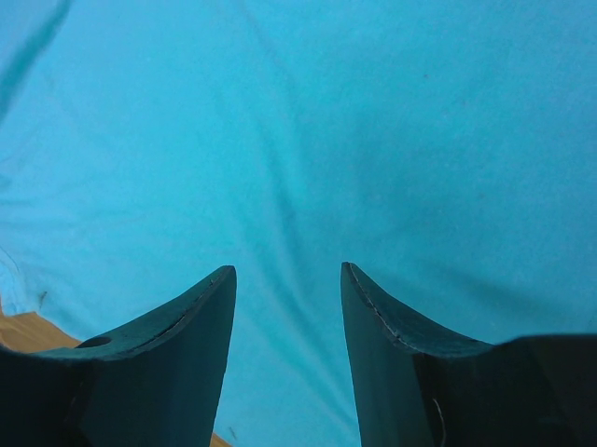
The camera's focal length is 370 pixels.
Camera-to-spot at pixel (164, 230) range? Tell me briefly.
Roughly 0.285 meters from the viewpoint.
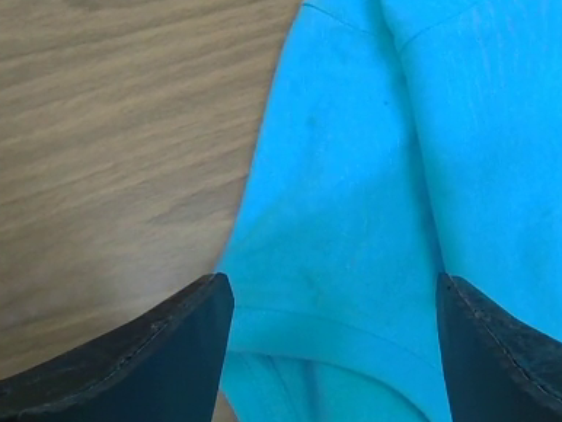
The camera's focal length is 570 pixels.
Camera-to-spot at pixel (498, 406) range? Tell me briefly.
Roughly 0.084 meters from the viewpoint.
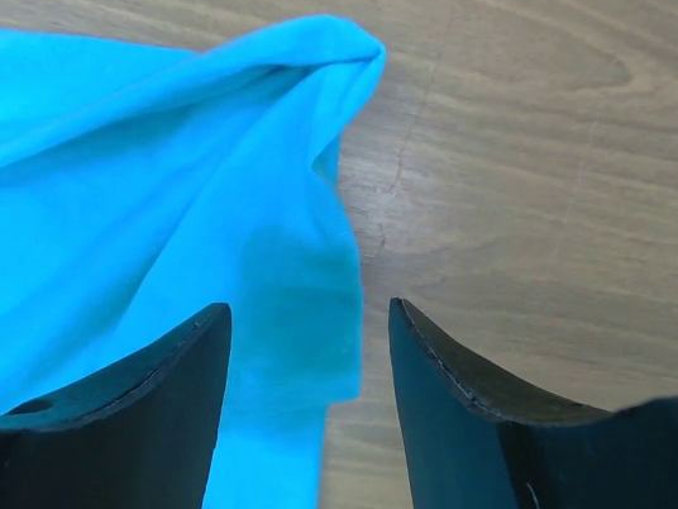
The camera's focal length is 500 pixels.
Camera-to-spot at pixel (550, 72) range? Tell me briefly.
Roughly 0.189 meters from the viewpoint.
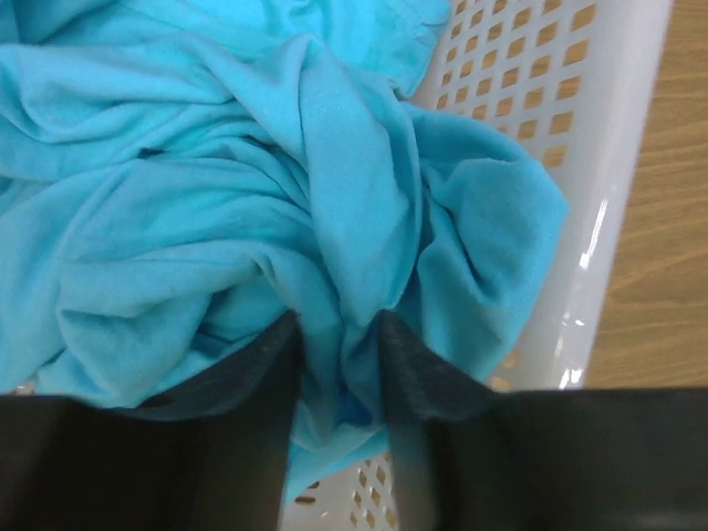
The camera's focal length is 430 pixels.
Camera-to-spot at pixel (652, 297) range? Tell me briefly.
Roughly 0.243 meters from the viewpoint.
